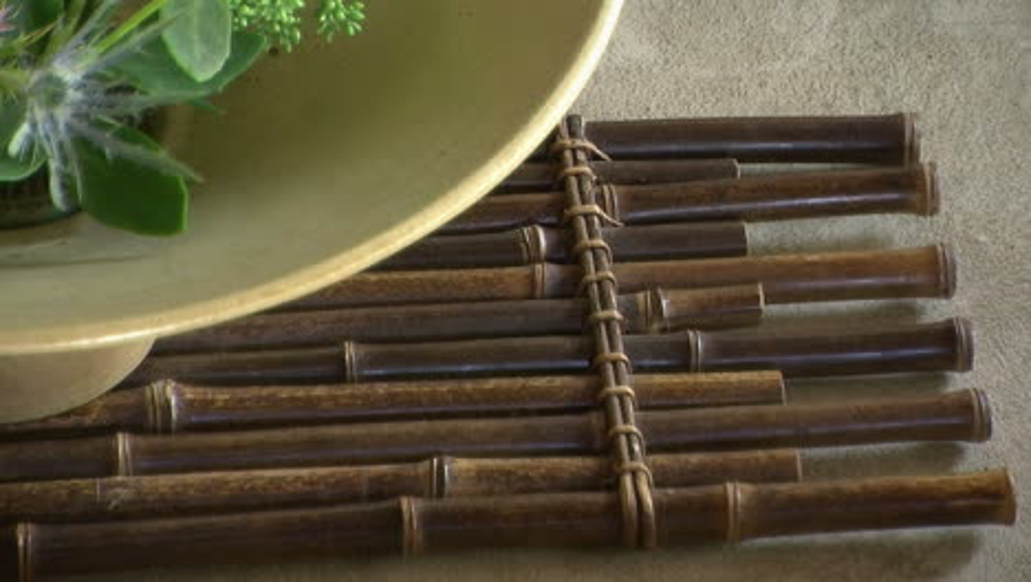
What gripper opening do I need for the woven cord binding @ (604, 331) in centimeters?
around 1.3 centimeters

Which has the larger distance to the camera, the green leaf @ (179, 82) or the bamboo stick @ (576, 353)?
the bamboo stick

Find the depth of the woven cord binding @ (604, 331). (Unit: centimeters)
around 112.7 centimeters

